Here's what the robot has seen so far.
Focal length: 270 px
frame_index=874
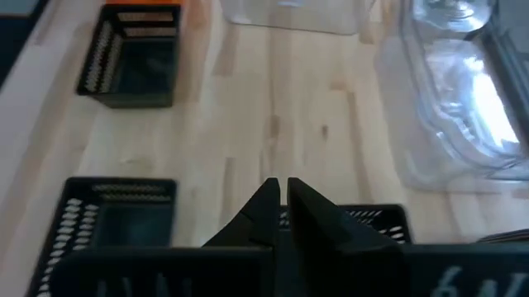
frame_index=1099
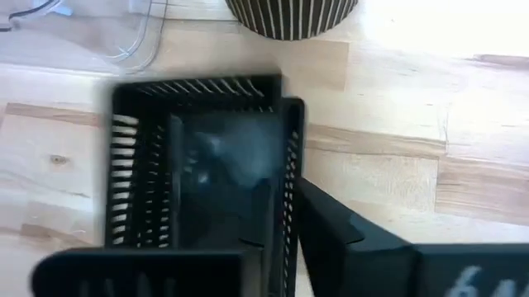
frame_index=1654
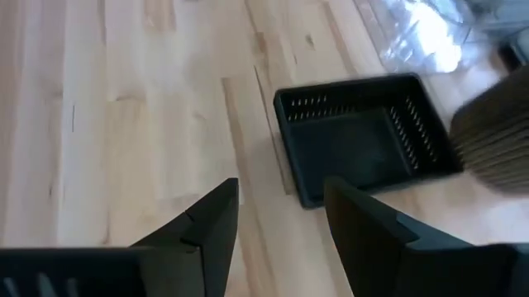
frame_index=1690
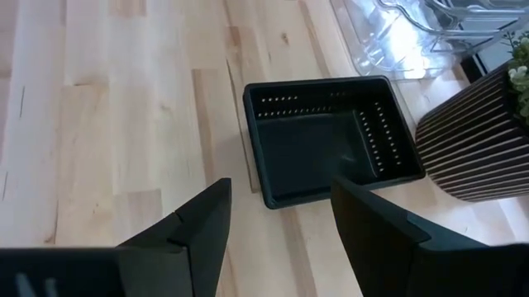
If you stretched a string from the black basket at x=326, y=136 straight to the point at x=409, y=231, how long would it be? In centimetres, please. 24.1
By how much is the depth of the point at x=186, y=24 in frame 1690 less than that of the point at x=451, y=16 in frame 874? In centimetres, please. 7.6
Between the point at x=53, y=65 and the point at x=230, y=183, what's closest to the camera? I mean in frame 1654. point at x=230, y=183
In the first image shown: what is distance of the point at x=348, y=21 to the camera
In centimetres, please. 44.9
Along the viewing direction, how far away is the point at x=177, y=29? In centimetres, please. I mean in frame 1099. 25.5
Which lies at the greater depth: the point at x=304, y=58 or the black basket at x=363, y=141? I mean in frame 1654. point at x=304, y=58
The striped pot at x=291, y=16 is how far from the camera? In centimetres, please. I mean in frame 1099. 19.9
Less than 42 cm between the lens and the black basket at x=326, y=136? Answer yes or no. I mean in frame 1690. Yes
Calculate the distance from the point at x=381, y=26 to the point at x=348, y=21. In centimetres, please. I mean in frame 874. 5.4
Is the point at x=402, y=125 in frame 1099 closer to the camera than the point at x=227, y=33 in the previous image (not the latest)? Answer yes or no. Yes
